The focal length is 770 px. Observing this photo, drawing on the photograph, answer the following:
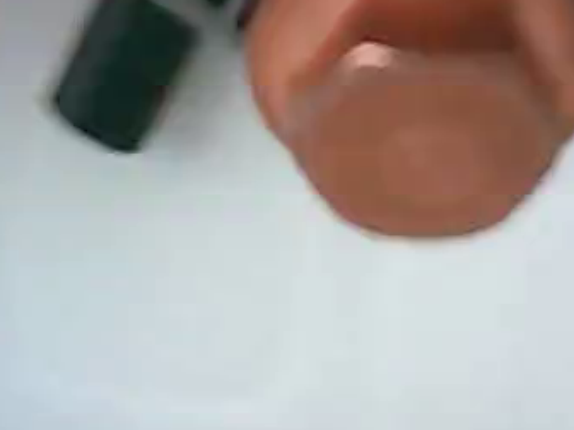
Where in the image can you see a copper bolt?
(422, 77)

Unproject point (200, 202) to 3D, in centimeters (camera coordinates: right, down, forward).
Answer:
(-2.9, -0.4, 26.4)

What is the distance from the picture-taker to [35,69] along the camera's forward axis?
25.6cm

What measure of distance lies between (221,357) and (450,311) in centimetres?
8.6

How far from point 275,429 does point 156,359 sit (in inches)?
1.83

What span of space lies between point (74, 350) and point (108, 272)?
28mm

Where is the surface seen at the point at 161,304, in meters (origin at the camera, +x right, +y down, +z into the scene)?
(-0.042, 0.030, 0.255)

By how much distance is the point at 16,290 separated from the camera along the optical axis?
24.1 cm

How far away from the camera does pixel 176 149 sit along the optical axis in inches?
10.42

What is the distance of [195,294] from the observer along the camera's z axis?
25.9cm

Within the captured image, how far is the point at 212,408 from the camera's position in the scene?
0.25 m

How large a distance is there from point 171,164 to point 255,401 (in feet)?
0.28

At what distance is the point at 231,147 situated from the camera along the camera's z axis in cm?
27.0

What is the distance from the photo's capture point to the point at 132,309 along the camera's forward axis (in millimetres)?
252

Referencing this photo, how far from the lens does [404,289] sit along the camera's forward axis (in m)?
0.28
